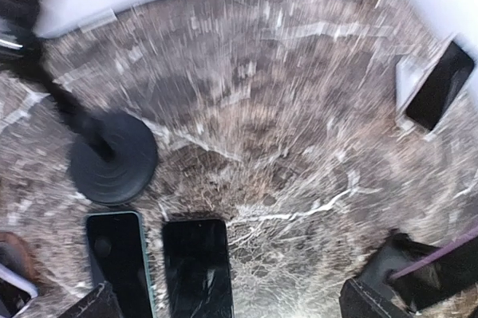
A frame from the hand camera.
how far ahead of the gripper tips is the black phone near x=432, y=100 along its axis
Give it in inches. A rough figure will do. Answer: 10 in
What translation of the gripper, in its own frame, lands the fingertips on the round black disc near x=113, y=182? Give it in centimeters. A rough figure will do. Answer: left 13 cm, down 6 cm, forward 18 cm
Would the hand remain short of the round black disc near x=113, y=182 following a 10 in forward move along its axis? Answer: nope
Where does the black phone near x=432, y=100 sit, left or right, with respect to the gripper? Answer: right
